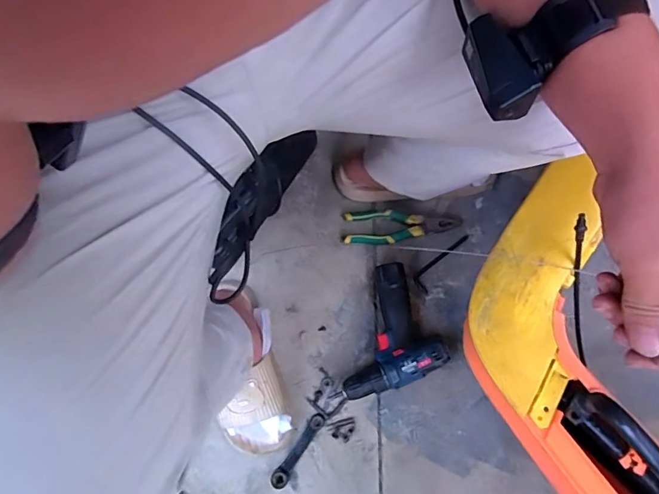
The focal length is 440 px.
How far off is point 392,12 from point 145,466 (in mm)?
391

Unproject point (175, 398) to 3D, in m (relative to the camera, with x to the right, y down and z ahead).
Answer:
(-0.111, 0.110, 0.327)

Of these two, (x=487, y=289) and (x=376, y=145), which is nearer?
(x=487, y=289)

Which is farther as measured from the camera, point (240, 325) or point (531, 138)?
point (240, 325)

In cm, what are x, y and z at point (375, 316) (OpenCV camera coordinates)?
(8.2, 12.4, 78.1)

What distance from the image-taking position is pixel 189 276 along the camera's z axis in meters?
0.371

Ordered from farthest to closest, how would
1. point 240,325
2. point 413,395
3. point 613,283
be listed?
point 413,395 > point 240,325 > point 613,283

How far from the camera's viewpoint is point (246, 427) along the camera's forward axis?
720 millimetres

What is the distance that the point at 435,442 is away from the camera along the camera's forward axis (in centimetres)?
73.3

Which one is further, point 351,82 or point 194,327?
point 351,82

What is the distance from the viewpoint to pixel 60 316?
28.3 centimetres

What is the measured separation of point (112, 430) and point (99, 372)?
3.6 centimetres

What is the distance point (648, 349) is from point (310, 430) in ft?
1.942

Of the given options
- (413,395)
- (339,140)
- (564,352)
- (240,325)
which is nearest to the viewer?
(564,352)

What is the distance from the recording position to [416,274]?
0.787m

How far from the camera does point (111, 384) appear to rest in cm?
28.4

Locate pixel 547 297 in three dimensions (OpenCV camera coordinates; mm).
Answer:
(242, 56, 476)

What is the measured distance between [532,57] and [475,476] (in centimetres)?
67.4

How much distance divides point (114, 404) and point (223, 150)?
0.716 ft

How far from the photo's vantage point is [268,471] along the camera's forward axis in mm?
738

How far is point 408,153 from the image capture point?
60.1 centimetres

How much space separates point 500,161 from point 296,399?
51.3 cm

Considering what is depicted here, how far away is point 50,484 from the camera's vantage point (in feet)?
0.826
